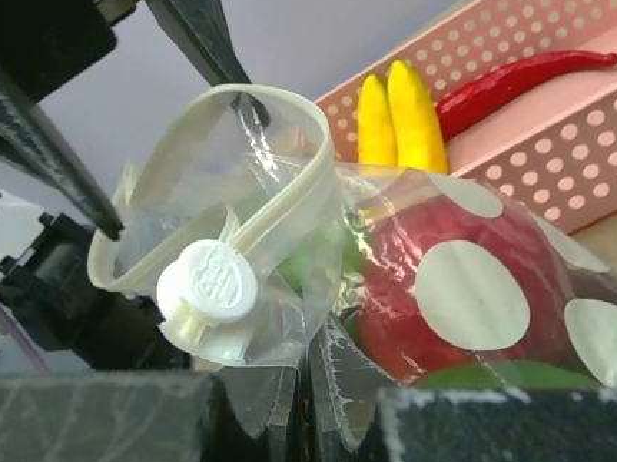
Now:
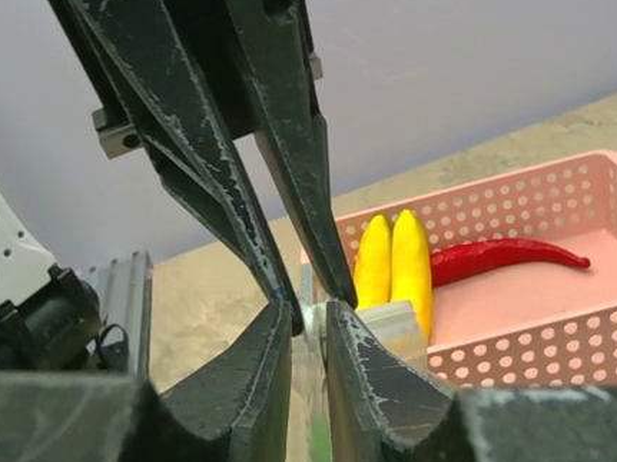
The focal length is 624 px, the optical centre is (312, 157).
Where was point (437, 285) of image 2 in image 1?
[451, 133]
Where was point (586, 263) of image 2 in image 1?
[614, 59]
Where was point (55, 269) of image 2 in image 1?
[45, 217]
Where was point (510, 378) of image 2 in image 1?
[520, 207]
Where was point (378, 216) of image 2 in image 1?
[370, 77]
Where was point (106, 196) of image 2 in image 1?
[130, 142]
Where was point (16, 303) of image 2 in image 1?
[17, 257]
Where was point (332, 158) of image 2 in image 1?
[342, 36]
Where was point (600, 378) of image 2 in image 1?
out of view
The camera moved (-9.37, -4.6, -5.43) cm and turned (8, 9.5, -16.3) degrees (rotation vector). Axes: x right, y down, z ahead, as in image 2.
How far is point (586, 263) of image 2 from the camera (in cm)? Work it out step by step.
Same point in image 1: (614, 59)
Lens distortion: small
Corrected for the turn = (614, 59) rotated by (-8, -9.5, 16.3) degrees = (497, 218)
Disparity in x = 497 - 586 = -89 px
Pixels from centre = 497 - 312 = 185 px
Depth = (focal length * move right - pixels from centre * move ahead) / disparity = (624 * (-9.37) - 185 * (-5.43)) / (-89) = (-5846.88 - (-1004.55)) / (-89) = -4842.33 / (-89) = 54.4 cm
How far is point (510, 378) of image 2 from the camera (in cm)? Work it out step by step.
Same point in image 1: (520, 207)
Lens distortion: small
Corrected for the turn = (520, 207) rotated by (-8, -9.5, 16.3) degrees = (381, 334)
Disparity in x = 381 - 510 = -129 px
Pixels from centre = 381 - 312 = 69 px
Depth = (focal length * move right - pixels from centre * move ahead) / disparity = (624 * (-9.37) - 69 * (-5.43)) / (-129) = (-5846.88 - (-374.67)) / (-129) = -5472.21 / (-129) = 42.4 cm
